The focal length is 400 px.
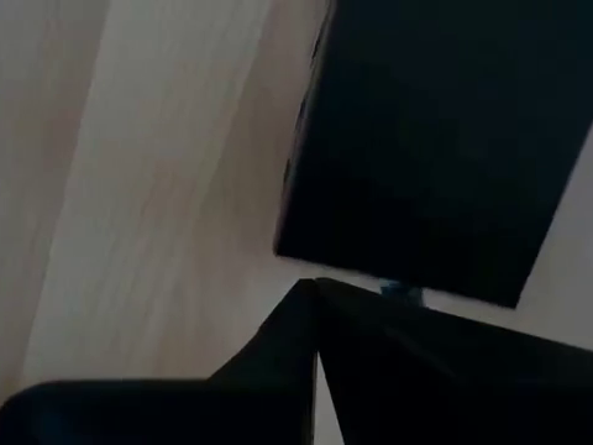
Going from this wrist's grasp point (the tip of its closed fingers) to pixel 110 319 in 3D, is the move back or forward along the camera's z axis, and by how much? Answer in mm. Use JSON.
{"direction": "forward", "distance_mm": 24}

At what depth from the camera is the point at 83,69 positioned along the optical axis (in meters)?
0.116

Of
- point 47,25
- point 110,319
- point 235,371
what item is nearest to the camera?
point 235,371

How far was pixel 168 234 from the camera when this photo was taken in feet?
0.420

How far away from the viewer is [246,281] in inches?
5.22

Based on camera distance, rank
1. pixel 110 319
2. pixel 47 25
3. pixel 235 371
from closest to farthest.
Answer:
pixel 235 371 → pixel 47 25 → pixel 110 319

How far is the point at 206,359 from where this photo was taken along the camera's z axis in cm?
13.8

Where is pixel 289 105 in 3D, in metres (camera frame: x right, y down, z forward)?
(-0.002, -0.035, 0.121)

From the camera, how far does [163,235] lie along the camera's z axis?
0.128m

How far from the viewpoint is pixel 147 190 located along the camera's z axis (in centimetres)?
12.5

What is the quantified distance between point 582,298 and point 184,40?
0.154 metres

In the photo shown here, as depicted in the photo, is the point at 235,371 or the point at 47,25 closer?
the point at 235,371

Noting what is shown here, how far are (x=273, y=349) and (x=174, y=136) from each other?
80 millimetres

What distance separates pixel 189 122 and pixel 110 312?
6.9 cm

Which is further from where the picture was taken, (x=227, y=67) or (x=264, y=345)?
(x=227, y=67)

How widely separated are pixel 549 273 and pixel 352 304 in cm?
8.9

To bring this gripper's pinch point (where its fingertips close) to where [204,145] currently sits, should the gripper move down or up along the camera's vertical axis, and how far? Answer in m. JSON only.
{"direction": "up", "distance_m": 0.044}

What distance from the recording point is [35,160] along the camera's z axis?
0.397 ft

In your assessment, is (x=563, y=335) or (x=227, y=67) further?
(x=563, y=335)

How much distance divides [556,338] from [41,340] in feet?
0.590

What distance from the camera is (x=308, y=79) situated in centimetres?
11.9

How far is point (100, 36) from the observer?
0.114m

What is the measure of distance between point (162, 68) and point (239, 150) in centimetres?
3.3

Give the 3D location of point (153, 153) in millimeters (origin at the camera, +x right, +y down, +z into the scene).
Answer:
(-44, -21, 122)

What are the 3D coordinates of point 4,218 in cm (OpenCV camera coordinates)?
(-9.4, -0.1, 12.5)

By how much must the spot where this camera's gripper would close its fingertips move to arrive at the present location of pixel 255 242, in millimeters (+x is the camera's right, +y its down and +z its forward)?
(-20, -14, 20)

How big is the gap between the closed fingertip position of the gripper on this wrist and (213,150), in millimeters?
55
